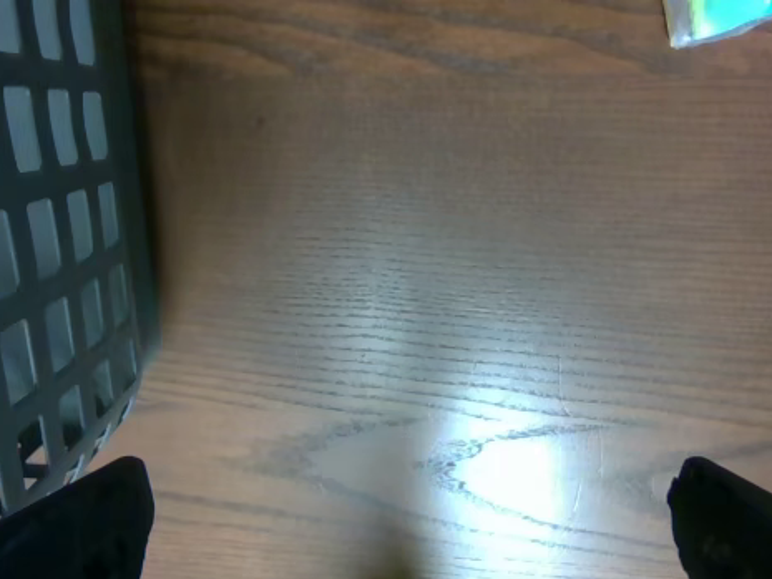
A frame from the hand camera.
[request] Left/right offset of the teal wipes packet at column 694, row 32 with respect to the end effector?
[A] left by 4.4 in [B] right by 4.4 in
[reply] [B] right by 4.4 in
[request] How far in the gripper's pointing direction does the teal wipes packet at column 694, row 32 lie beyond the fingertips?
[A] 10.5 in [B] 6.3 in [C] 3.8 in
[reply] [B] 6.3 in
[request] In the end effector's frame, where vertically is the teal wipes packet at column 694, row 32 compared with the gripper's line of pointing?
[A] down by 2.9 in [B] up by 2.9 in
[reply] [B] up by 2.9 in
